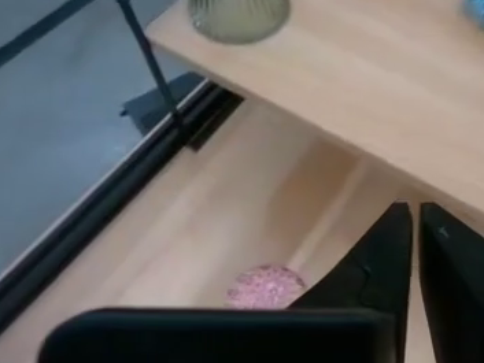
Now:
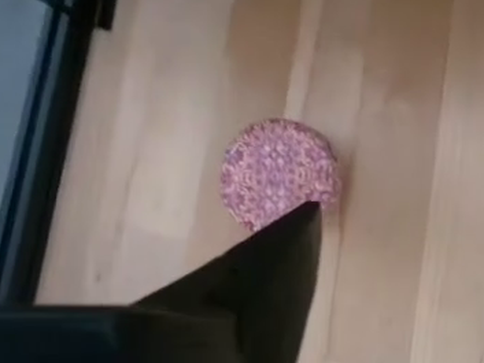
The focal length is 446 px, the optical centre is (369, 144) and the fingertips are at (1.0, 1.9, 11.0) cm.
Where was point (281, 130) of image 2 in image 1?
[286, 277]
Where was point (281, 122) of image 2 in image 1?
[288, 272]
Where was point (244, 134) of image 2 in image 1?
[260, 269]
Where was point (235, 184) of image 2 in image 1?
[237, 300]
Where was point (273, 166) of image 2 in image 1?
[270, 300]
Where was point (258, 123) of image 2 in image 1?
[272, 266]
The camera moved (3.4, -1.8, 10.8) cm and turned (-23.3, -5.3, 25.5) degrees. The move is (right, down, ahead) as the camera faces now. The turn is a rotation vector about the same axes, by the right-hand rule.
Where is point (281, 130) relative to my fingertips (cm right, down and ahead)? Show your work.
Match in image 1: (286, 277)
Lens distortion: small
With the camera's turn undone = (286, 277) rotated by (23.3, 5.3, -25.5) degrees = (353, 109)
Shift in x = 353 − 281 = 72 px
Pixels from centre = 353 − 369 = -16 px
Depth = (focal length × move right − pixels from centre × move ahead) / shift = (446 × 3.4 − (-16) × 10.8) / 72 = (1516.4 − (-172.8)) / 72 = 1689.2 / 72 = 23.5 cm
Right of the camera = (x − centre x) × depth / focal length = (281 − 369) × 23.5 / 446 = -4.6 cm
Down from the camera = (y − centre y) × depth / focal length = (130 − 144) × 23.5 / 446 = -0.7 cm
Offset = (right, down, depth) − fingertips = (-4.6, -0.7, 23.5) − (1.0, 1.9, 11.0) = (-5.6, -2.6, 12.5) cm
Between the fingers? no
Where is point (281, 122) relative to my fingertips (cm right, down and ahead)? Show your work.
Match in image 1: (288, 272)
Lens distortion: small
With the camera's turn undone = (288, 272) rotated by (23.3, 5.3, -25.5) degrees = (352, 105)
Shift in x = 352 − 281 = 71 px
Pixels from centre = 352 − 369 = -17 px
Depth = (focal length × move right − pixels from centre × move ahead) / shift = (446 × 3.4 − (-17) × 10.8) / 71 = (1516.4 − (-183.6)) / 71 = 1700 / 71 = 23.9 cm
Right of the camera = (x − centre x) × depth / focal length = (281 − 369) × 23.9 / 446 = -4.7 cm
Down from the camera = (y − centre y) × depth / focal length = (122 − 144) × 23.9 / 446 = -1.2 cm
Offset = (right, down, depth) − fingertips = (-4.7, -1.2, 23.9) − (1.0, 1.9, 11.0) = (-5.7, -3.1, 12.9) cm
Between the fingers? no
